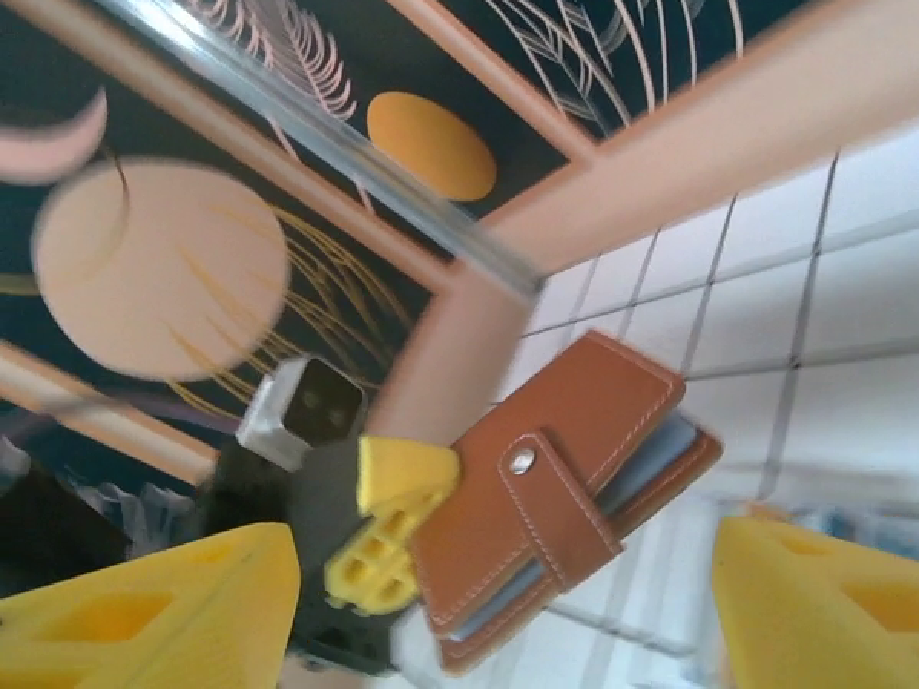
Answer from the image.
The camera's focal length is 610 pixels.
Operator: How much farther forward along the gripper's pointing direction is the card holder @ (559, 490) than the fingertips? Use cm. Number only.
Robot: 7.0
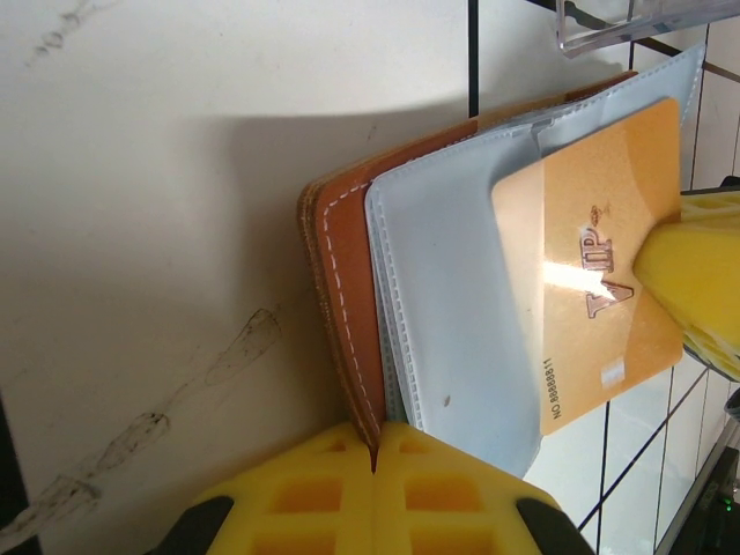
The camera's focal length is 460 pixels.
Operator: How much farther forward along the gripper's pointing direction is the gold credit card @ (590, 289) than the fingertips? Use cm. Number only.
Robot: 4.2
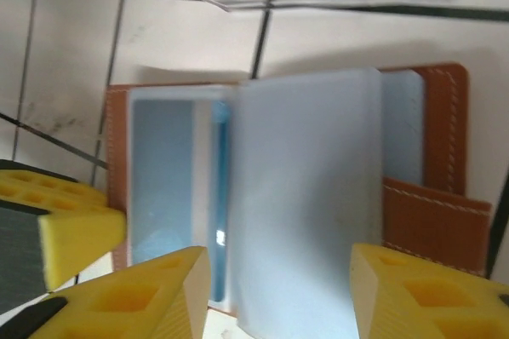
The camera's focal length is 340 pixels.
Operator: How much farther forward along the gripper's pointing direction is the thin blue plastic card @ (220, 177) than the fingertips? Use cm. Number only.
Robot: 4.9
